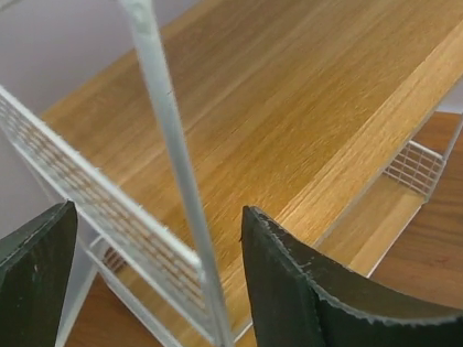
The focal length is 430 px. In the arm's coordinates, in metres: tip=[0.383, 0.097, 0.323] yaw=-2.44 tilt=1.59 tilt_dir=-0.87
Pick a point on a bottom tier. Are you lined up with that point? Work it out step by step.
Bottom tier: at (370, 226)
Going straight down, the gripper lands at: (185, 290)
Gap right in the picture ≈ 0.166 m
Gap up in the picture ≈ 0.164 m
Picture right, in the arm's axes = (cos(yaw), sin(yaw)) = (cos(-2.44), sin(-2.44)) = (-0.764, -0.645)
Picture up, in the arm's axes = (-sin(yaw), cos(yaw)) = (0.645, -0.764)
Move = gap right · picture right + gap up · picture up = 0.166 · (-0.764, -0.645) + 0.164 · (0.645, -0.764) = (-0.021, -0.232) m
Goal = tip + move = (0.383, 0.097) + (-0.021, -0.232) = (0.362, -0.135) m
Distance to move = √((-0.021)² + (-0.232)²) = 0.233 m
Lined up (within 0.02 m)? 0.233 ≥ 0.02, so no
